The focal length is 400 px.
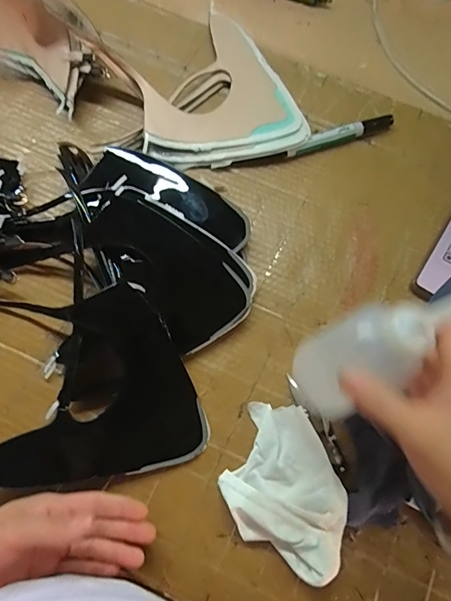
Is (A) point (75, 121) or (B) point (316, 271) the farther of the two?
(A) point (75, 121)

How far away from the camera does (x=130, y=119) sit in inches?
19.22

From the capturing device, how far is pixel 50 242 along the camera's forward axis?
446 millimetres

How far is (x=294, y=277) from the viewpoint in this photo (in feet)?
1.43

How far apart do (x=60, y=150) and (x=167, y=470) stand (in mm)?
377

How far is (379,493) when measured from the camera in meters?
0.37

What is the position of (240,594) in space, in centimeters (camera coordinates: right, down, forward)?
(1.3, 26.0, 35.2)

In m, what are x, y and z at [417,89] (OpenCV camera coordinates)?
(0.251, -0.277, 0.521)

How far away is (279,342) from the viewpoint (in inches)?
16.53

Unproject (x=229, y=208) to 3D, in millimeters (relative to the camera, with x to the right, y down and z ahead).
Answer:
(5, -102, 439)

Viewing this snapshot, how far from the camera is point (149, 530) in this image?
13.39 inches

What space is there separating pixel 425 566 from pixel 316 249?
1.051 ft

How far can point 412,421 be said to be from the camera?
23.3 cm

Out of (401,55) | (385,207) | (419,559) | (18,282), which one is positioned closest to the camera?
(419,559)

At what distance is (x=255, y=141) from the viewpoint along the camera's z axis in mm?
466

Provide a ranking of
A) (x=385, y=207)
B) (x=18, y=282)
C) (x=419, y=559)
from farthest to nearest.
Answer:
(x=385, y=207)
(x=18, y=282)
(x=419, y=559)

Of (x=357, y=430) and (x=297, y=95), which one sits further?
(x=297, y=95)

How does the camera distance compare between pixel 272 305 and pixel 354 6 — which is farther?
pixel 354 6

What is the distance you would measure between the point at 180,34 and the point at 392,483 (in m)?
0.57

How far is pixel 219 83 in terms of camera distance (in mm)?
498

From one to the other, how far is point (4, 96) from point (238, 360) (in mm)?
437

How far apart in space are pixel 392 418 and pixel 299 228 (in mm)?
264

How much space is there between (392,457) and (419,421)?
6.35 inches
